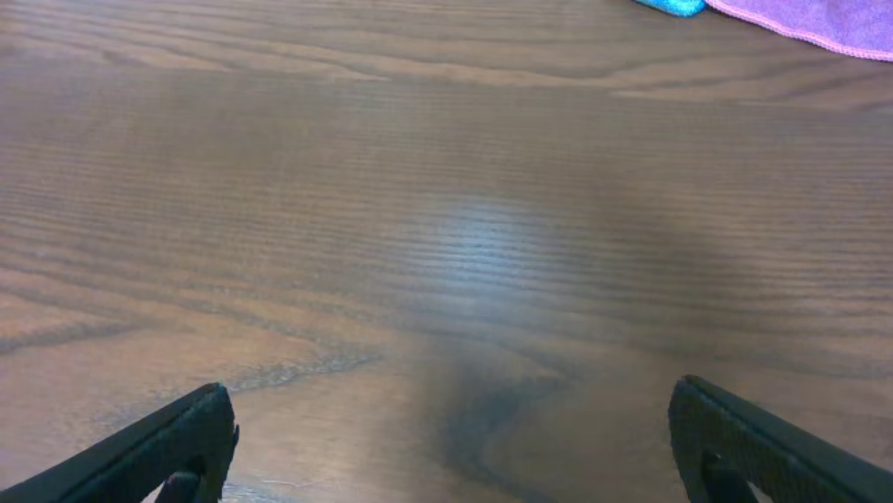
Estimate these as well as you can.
Operator: From the wrist camera view, is the purple cloth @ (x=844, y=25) on the gripper's left side? Return a boolean.
Robot: False
Operator: Give me the range from the camera to the purple cloth.
Robot: 11.5 in.
